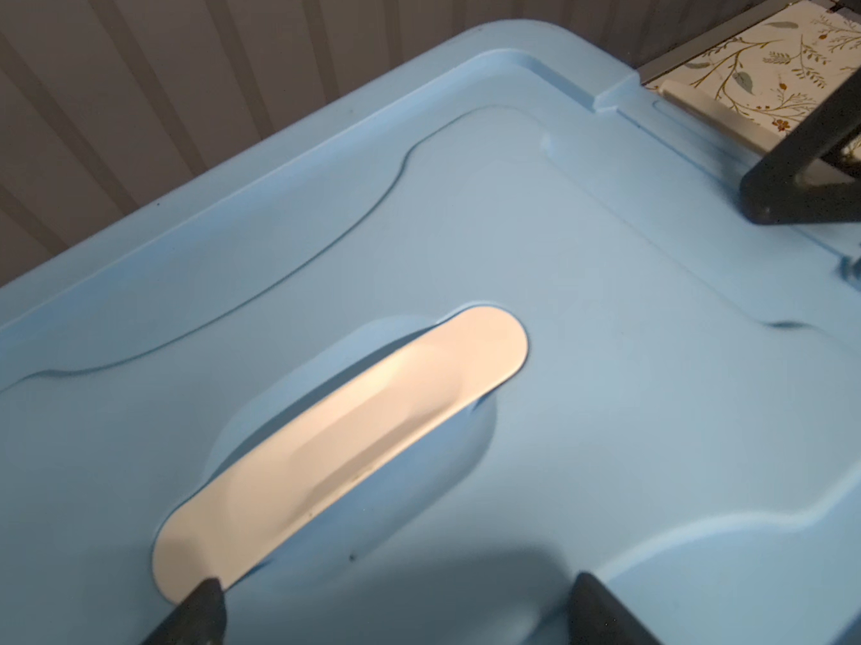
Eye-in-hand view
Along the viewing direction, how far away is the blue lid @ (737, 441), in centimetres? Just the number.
10.6
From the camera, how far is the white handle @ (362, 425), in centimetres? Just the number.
11.6
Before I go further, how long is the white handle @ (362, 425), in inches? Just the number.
4.5
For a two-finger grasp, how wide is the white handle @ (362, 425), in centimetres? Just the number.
2.4
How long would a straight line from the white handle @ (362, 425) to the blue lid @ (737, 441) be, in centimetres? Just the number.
9.3
